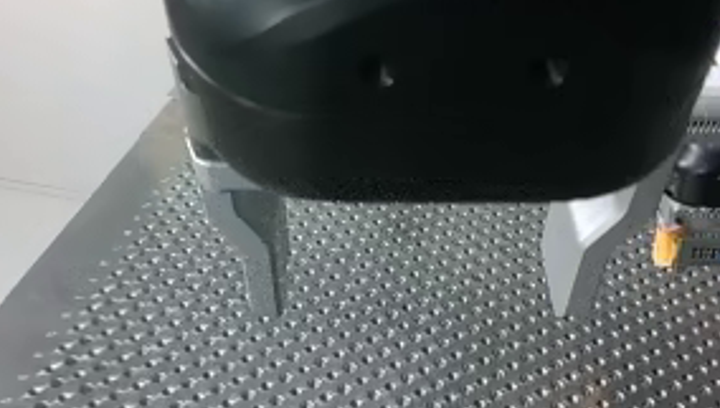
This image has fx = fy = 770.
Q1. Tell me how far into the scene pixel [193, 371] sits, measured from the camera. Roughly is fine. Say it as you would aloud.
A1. Fifty-one centimetres

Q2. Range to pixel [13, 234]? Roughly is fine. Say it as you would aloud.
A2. One hundred sixty-eight centimetres

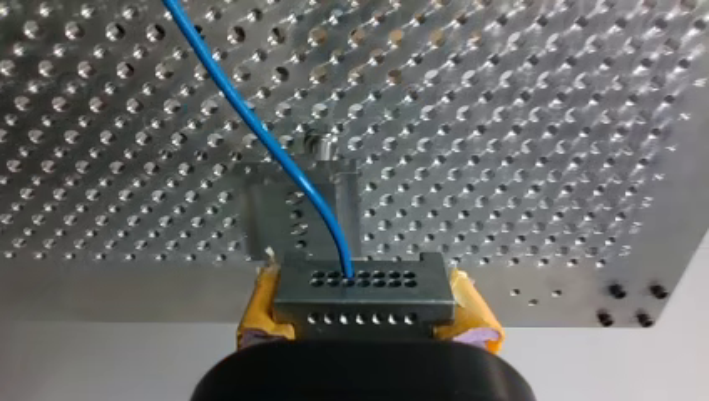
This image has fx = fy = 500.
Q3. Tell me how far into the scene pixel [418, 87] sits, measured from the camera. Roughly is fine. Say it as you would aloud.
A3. Twenty-seven centimetres

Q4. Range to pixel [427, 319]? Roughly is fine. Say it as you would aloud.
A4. Eleven centimetres

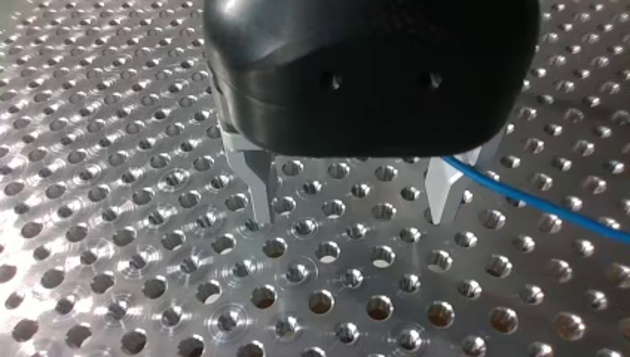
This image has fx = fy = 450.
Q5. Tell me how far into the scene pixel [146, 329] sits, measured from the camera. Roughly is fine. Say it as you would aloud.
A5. Sixteen centimetres

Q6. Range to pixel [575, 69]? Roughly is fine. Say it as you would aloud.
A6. Twenty-two centimetres

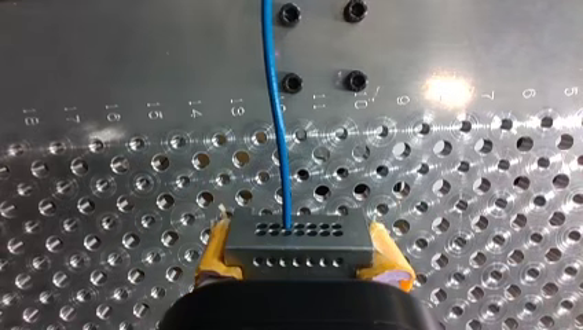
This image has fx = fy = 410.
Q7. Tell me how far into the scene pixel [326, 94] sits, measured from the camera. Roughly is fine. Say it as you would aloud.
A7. Twenty centimetres

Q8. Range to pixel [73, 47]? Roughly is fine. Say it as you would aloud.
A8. Nineteen centimetres

